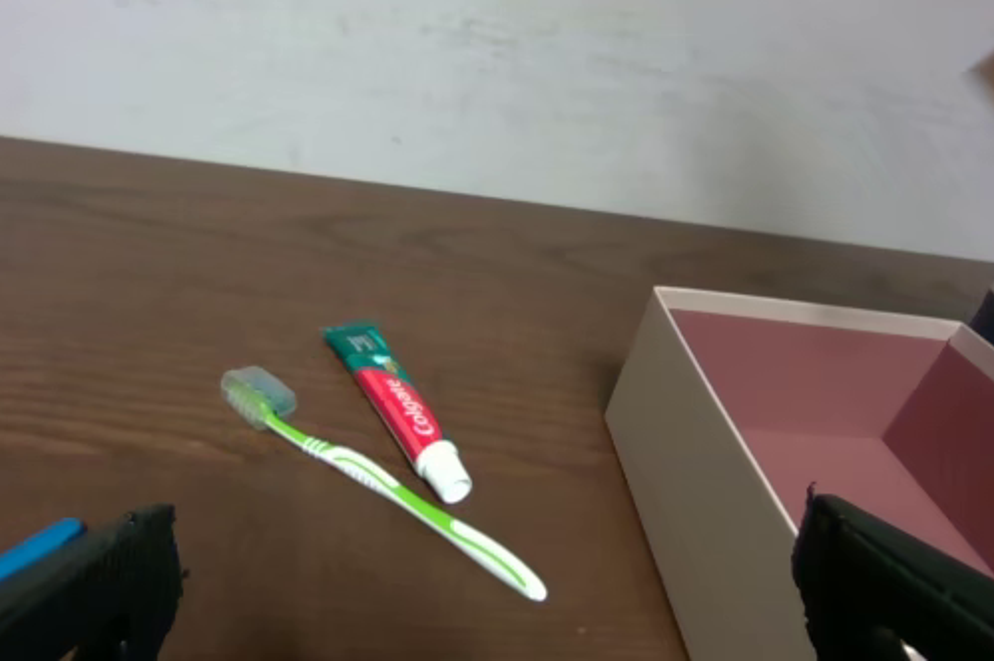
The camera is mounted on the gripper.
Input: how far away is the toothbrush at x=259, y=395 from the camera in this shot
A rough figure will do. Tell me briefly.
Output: Close to 33 centimeters.
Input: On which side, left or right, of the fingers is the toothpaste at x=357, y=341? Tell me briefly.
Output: Left!
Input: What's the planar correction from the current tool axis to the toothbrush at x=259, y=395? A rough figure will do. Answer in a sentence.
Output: Move the gripper 11 centimeters left and 11 centimeters down.
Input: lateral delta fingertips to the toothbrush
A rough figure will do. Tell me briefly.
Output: Close to 11 centimeters left.
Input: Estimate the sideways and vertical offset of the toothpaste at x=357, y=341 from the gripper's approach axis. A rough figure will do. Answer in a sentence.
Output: Aligning the claw with the toothpaste at x=357, y=341 in the gripper frame takes 7 centimeters left and 11 centimeters down.
